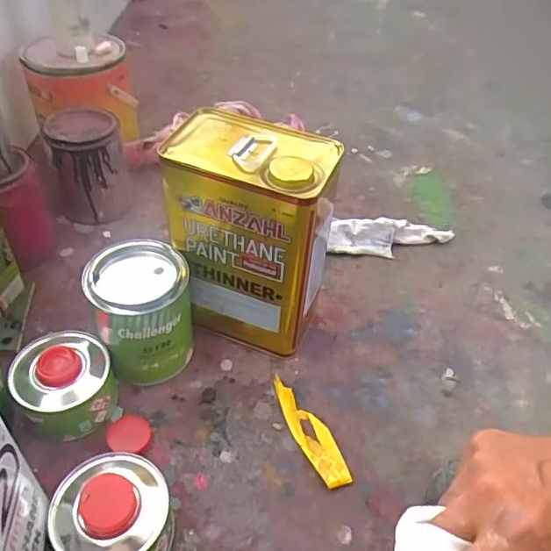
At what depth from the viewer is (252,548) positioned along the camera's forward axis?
0.52m

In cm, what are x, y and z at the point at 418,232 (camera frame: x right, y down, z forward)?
(22.2, -6.7, 84.1)

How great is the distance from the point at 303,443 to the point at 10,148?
0.52m

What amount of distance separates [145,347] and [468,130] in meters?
0.83

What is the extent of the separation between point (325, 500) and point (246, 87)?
3.208 feet

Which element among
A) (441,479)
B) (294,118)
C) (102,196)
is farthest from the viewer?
(294,118)

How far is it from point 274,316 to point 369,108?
2.388 ft

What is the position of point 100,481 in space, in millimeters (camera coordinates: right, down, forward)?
(-152, 179, 474)

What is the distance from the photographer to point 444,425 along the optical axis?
24.55 inches

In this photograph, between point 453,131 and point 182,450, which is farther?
point 453,131

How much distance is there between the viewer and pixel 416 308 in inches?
29.30

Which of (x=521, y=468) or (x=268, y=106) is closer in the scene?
(x=521, y=468)

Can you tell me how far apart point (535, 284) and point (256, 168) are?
48.5cm

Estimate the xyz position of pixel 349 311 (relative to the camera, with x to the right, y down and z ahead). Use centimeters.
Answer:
(10.1, 5.0, 74.2)

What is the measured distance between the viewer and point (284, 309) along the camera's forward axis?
617 mm

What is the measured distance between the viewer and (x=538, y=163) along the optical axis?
1.01 metres

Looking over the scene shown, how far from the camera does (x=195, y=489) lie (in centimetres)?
55.7

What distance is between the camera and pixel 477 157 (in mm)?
1033

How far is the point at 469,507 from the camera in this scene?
0.982 ft

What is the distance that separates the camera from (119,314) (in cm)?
55.9

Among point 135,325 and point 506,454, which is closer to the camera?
point 506,454

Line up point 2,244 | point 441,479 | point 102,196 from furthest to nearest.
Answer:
point 102,196, point 2,244, point 441,479

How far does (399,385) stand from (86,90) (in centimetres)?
66.2
